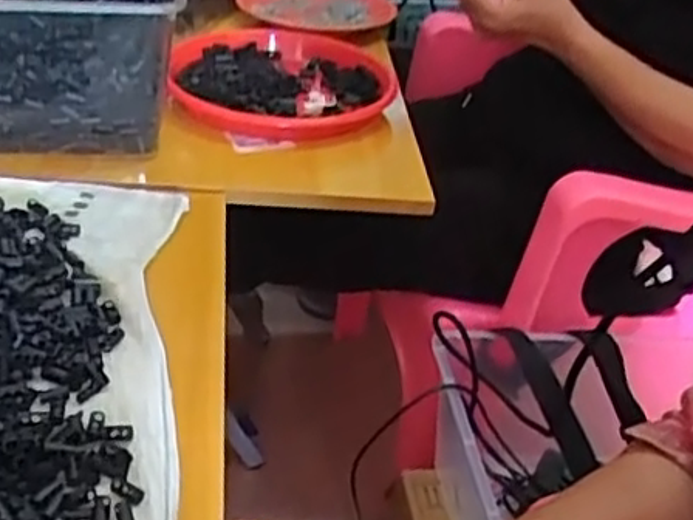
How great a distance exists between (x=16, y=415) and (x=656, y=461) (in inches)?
13.50

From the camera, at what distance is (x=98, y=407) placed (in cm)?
53.2

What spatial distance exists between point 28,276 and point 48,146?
19.5cm

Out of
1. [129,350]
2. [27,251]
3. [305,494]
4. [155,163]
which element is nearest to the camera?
[129,350]

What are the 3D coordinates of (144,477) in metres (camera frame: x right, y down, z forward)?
(-0.112, 0.121, 0.495)

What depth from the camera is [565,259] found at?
870mm

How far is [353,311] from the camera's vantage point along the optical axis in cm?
137.3

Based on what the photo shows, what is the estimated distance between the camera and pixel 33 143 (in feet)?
2.53

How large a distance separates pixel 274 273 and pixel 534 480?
0.35m

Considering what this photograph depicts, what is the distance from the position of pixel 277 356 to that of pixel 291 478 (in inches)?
9.96

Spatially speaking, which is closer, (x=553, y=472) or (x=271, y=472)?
(x=553, y=472)

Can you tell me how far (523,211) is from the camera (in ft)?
3.49

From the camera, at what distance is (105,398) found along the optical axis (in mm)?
540

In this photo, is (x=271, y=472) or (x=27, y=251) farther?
(x=271, y=472)

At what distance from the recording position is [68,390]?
539 mm

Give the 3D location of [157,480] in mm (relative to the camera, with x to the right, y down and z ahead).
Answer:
(-105, 122, 495)

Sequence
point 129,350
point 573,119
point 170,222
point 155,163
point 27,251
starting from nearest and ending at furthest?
point 129,350
point 27,251
point 170,222
point 155,163
point 573,119

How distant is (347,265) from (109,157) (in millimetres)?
321

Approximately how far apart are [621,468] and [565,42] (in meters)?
0.62

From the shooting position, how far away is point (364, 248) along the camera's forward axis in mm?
1010

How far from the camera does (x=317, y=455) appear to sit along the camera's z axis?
1181 mm

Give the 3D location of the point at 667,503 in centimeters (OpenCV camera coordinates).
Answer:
(13.6, 10.4, 39.8)

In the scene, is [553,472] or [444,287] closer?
[553,472]
